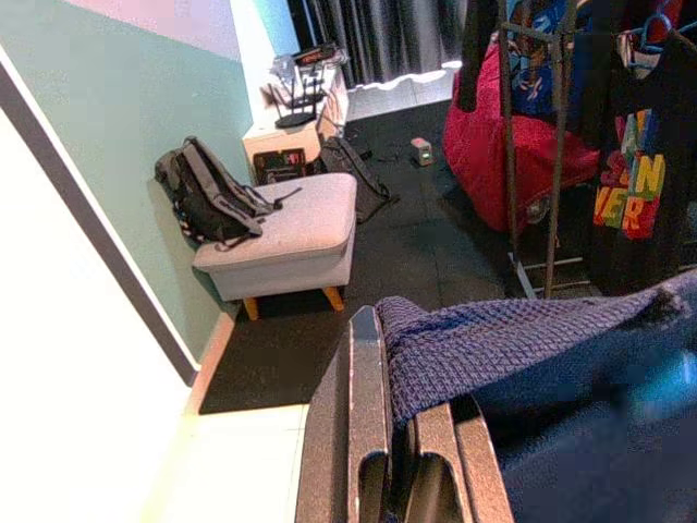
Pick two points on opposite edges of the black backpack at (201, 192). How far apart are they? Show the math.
True size ≈ 34.3 cm
Opposite edges: (157, 162), (262, 233)
Size in pixels = √((262 − 157)² + (233 − 162)²) = 127 px
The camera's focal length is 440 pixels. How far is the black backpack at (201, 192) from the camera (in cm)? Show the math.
Depth = focal length × true size ÷ size in pixels = 440 × 34.3 ÷ 127 = 118.8 cm
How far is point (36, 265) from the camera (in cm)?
84.5
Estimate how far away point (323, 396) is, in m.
0.07
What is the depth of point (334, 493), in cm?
5.9
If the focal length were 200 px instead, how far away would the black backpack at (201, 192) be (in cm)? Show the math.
Depth = focal length × true size ÷ size in pixels = 200 × 34.3 ÷ 127 = 54.0 cm
